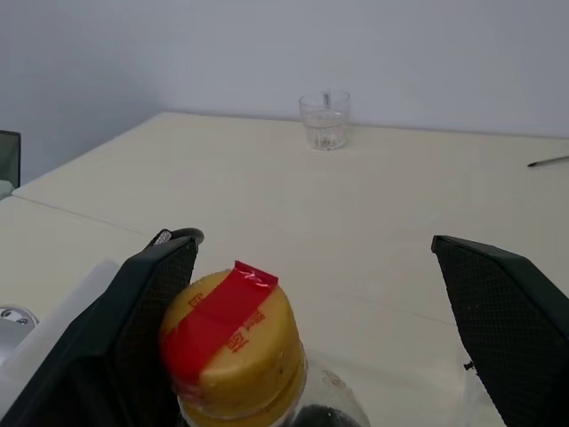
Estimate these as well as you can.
The depth of the point at column 275, row 229 is 17.7 inches.
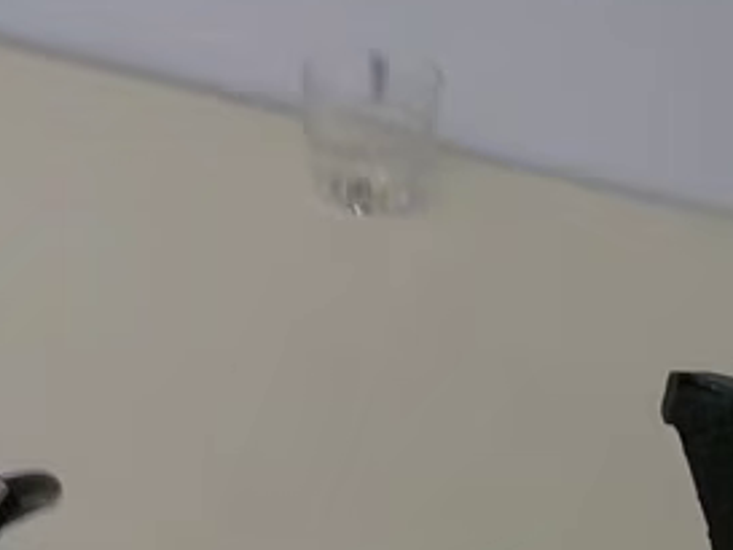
The depth of the point at column 476, row 165 is 28.8 inches.
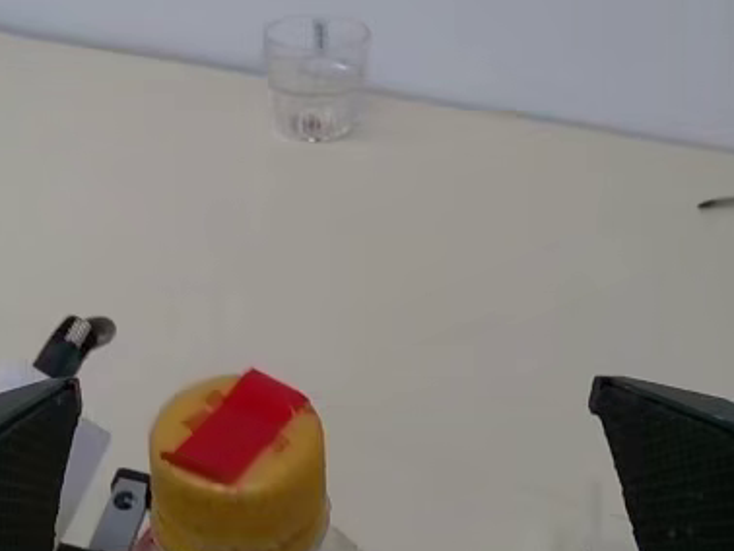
The depth of the yellow cap located at column 235, row 468 is 4.0 inches.
